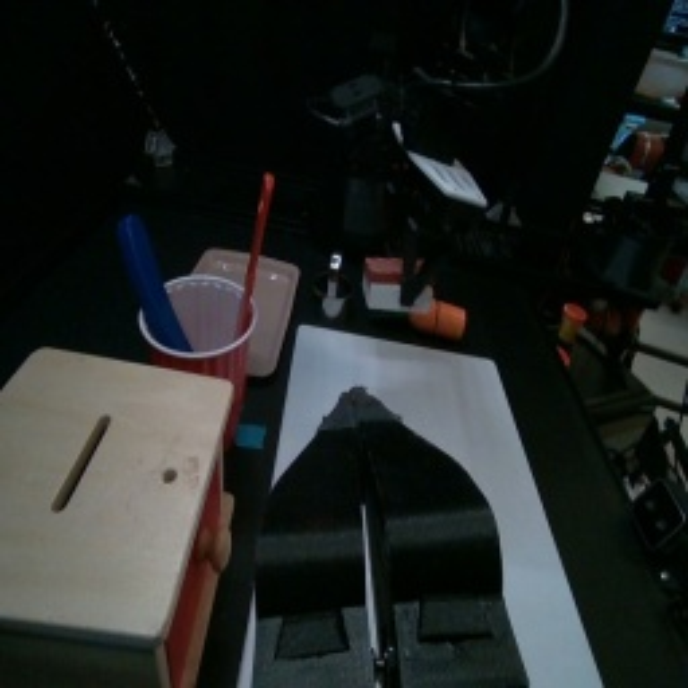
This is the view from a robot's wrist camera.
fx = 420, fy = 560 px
Would the spot at column 106, row 229 be more than 400 millimeters from the camera in this shot?
Answer: Yep
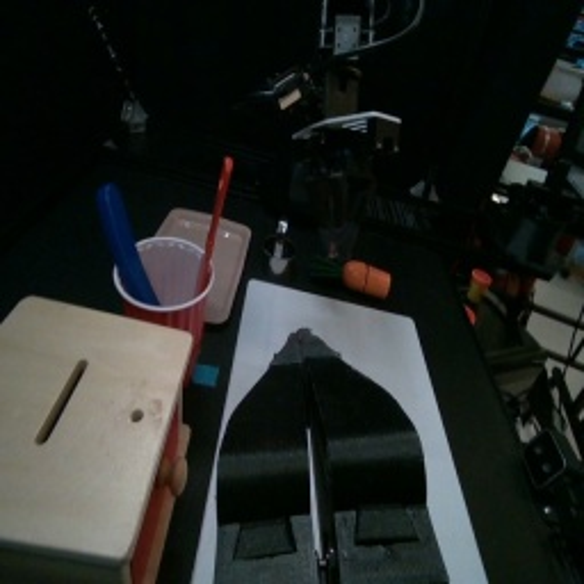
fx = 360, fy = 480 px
Would the spot at column 126, row 245 be more than 140 millimeters from the camera in this shot?
Answer: Yep
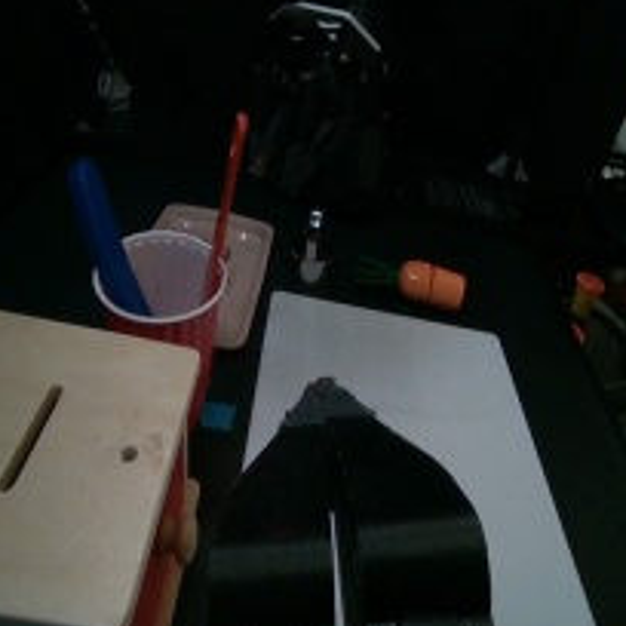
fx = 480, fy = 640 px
Would the spot at column 243, row 274 be more than 1000 millimeters from the camera in this shot?
Answer: Nope
